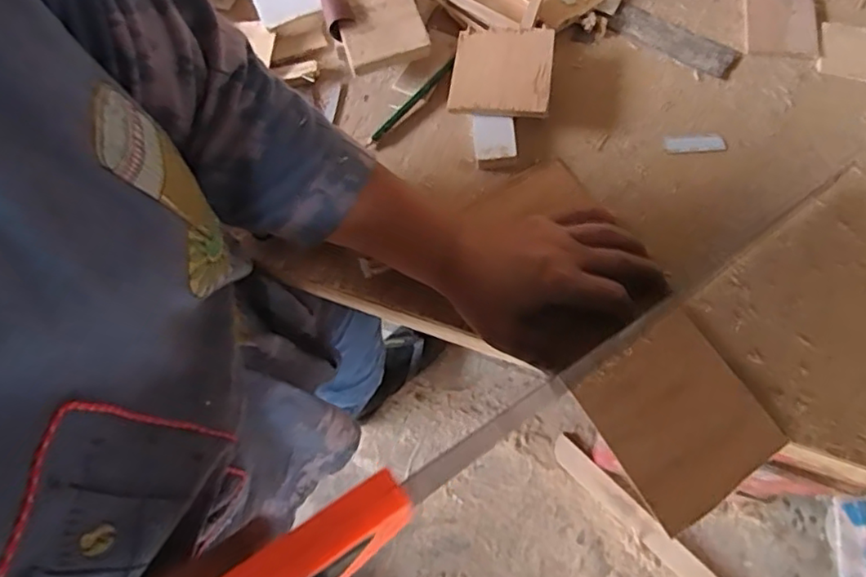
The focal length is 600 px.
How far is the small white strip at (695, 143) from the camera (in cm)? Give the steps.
Edge pixels: (663, 146), (726, 143)
Real size: about 5.2 cm
Size in the image = sqrt((726 - 663)^2 + (146 - 143)^2) = 63 px
Depth = focal length * real size / size in the image = 600 * 5.2 / 63 = 49.5 cm
